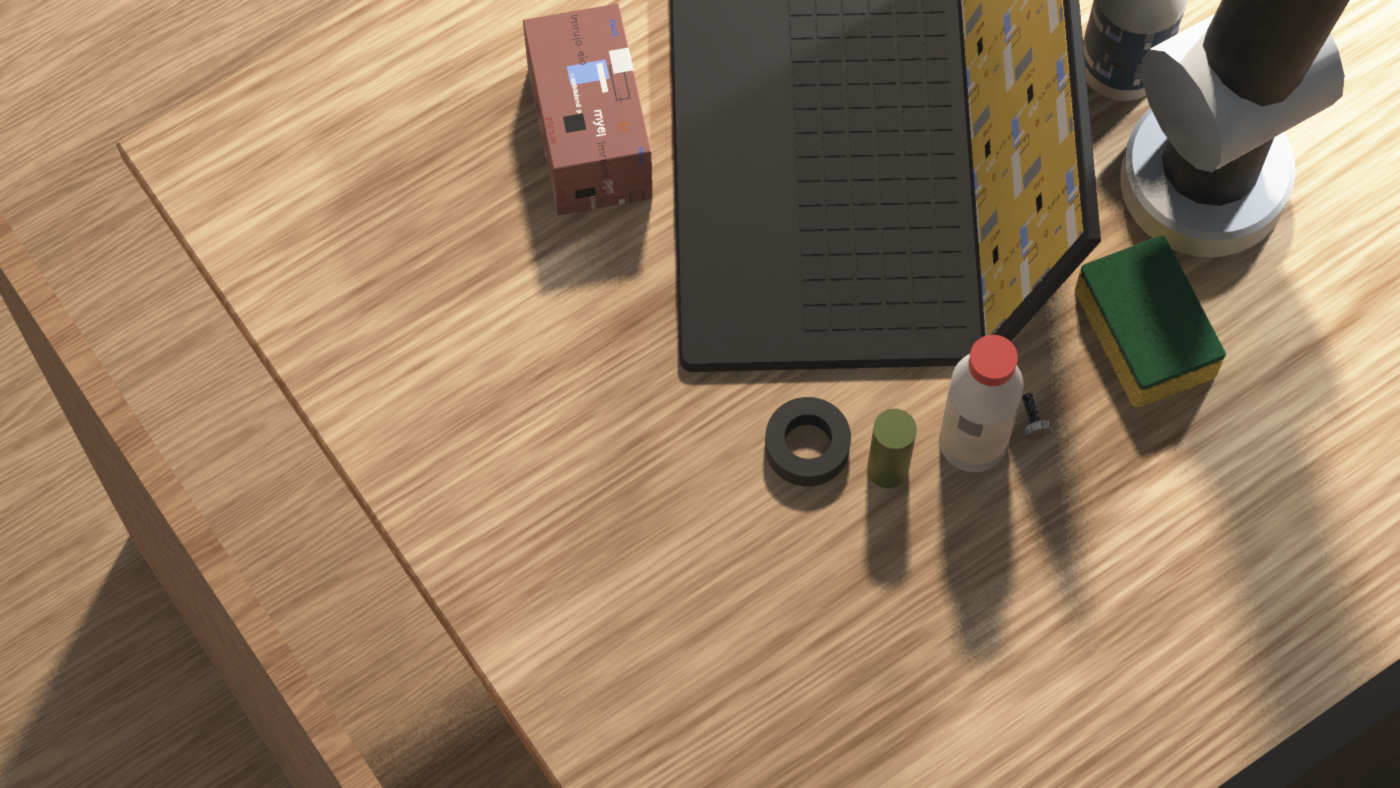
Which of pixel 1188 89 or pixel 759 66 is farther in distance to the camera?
pixel 759 66

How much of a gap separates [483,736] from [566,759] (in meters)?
0.691

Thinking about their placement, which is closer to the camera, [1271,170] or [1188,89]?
[1188,89]

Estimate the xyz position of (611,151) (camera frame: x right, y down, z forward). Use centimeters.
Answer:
(-6.0, -16.4, 192.5)

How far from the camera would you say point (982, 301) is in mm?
1941

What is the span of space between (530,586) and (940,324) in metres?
0.333

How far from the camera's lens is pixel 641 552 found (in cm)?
189.0

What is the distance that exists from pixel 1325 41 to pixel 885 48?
368 millimetres

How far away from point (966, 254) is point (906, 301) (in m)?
0.056

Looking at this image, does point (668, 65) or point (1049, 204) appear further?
point (668, 65)

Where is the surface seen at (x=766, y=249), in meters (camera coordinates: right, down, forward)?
(0.046, -0.100, 1.963)

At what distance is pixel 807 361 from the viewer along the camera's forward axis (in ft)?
6.334

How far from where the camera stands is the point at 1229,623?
1.872 metres

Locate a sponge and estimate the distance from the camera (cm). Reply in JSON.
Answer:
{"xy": [1149, 321], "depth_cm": 191.3}

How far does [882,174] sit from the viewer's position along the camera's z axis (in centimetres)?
198.4

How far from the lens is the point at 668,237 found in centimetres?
197.9

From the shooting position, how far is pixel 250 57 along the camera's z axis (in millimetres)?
2778

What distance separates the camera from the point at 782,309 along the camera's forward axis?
1945 millimetres

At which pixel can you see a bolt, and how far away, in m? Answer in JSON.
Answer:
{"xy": [1035, 421], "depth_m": 1.913}
